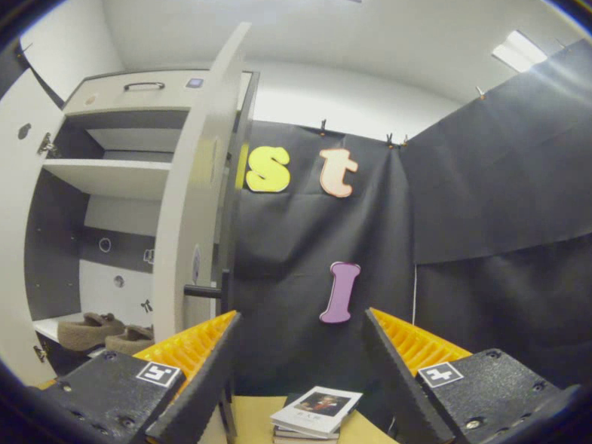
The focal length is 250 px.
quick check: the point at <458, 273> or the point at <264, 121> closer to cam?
Closer: the point at <458, 273>
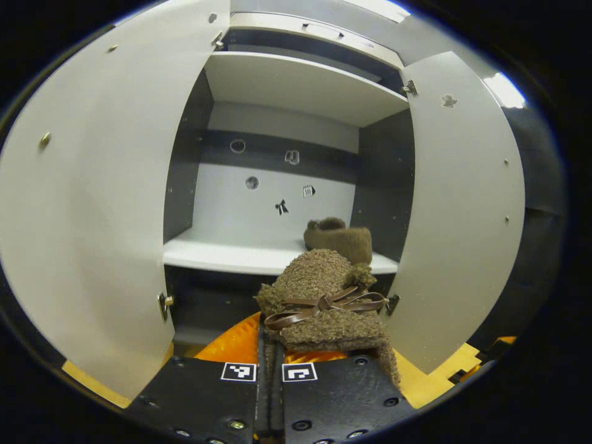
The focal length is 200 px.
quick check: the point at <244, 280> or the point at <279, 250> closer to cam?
Closer: the point at <279, 250>
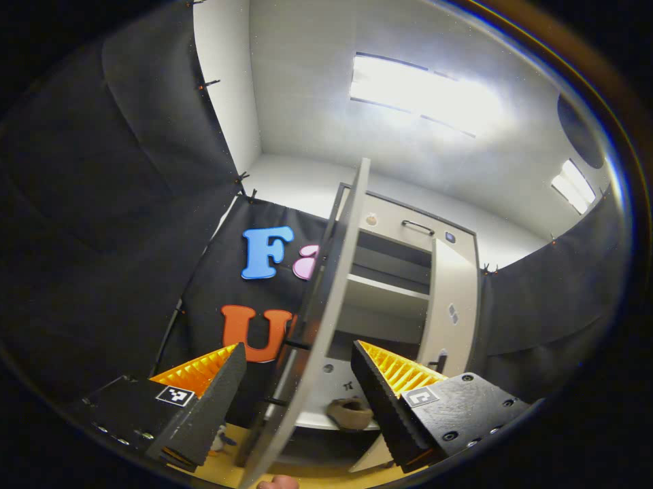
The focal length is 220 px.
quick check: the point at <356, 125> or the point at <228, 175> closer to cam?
Closer: the point at <228, 175>
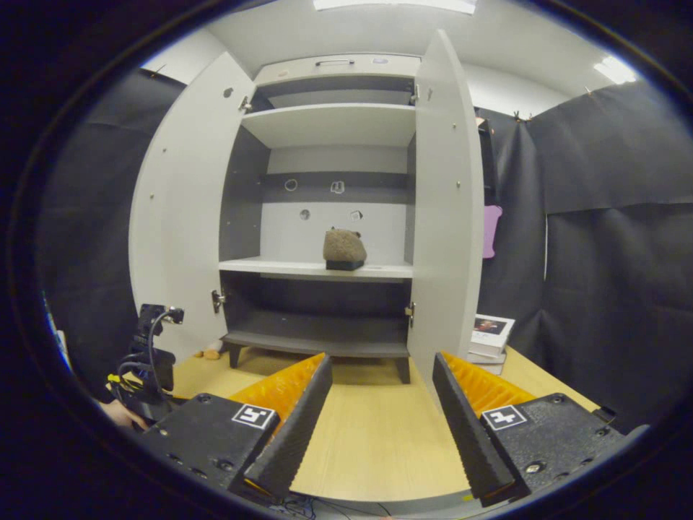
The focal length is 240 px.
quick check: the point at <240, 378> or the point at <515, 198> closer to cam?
Closer: the point at <240, 378>
